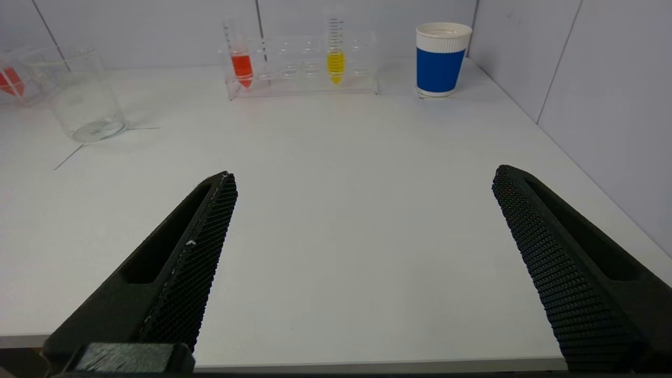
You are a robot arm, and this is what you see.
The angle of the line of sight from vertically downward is 52 degrees.
